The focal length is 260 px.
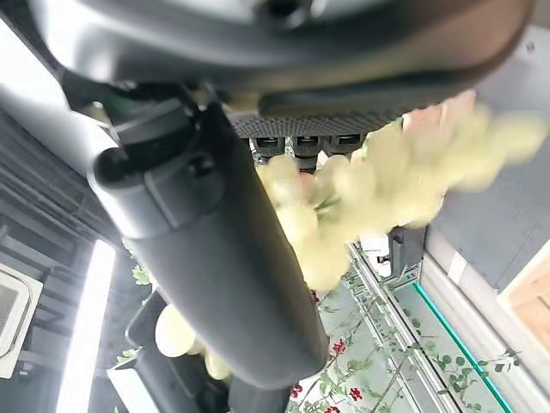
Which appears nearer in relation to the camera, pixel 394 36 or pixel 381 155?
pixel 394 36

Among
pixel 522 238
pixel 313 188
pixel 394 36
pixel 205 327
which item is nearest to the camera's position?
pixel 394 36

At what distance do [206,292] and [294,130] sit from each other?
5.1 cm

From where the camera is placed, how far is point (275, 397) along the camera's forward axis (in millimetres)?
151

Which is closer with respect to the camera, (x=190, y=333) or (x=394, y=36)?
(x=394, y=36)

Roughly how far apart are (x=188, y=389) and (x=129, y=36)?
0.182 meters

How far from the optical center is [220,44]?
46mm

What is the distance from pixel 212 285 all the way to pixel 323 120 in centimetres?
5.1

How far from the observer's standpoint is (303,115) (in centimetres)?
6.3

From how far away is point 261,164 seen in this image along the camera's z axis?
0.455 ft

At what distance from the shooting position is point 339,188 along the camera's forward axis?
142 millimetres

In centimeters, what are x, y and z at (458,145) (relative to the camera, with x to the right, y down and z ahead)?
(10.5, -3.8, 14.7)

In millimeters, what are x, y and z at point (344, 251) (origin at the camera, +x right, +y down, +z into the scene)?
(39, 22, 145)

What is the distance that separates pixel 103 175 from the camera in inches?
2.12

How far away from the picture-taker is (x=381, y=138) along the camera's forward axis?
0.144m

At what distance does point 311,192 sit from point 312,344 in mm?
82

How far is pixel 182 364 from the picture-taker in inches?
6.34

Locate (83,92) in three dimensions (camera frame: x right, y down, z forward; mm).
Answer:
(-36, -23, 49)

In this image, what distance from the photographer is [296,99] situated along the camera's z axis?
55 millimetres

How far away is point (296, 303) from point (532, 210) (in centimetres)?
72.1

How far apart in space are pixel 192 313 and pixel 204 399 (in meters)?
0.135

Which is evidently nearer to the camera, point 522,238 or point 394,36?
point 394,36

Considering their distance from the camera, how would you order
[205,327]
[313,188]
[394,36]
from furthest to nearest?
[313,188] > [205,327] > [394,36]
